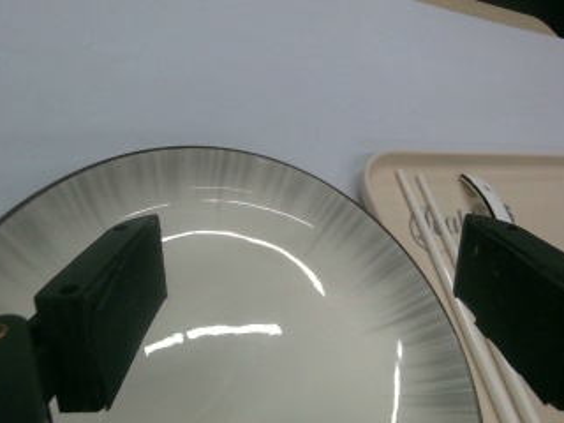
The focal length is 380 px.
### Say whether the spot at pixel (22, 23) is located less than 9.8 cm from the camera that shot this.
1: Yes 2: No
2: No

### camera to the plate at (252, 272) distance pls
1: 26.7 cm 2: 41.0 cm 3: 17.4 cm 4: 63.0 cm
3: 17.4 cm

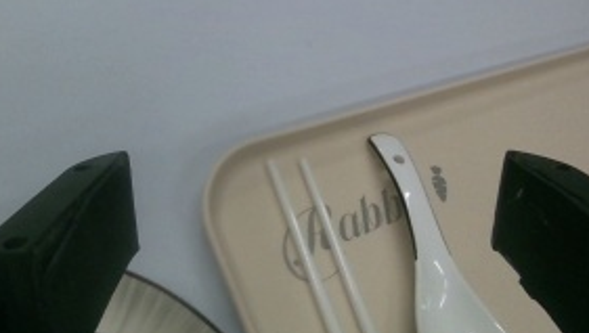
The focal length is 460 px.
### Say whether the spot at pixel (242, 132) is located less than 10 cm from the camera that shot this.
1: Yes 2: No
2: No

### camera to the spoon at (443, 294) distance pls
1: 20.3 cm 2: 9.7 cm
1: 20.3 cm

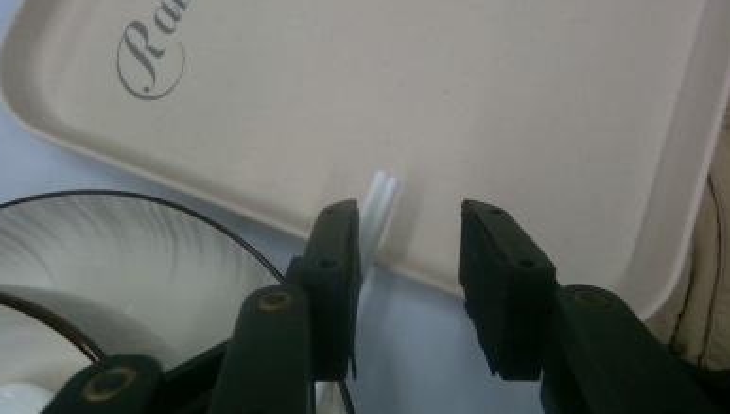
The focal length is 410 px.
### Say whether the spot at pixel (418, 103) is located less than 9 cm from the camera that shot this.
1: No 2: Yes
1: No

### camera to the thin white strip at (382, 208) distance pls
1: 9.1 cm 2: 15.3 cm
2: 15.3 cm

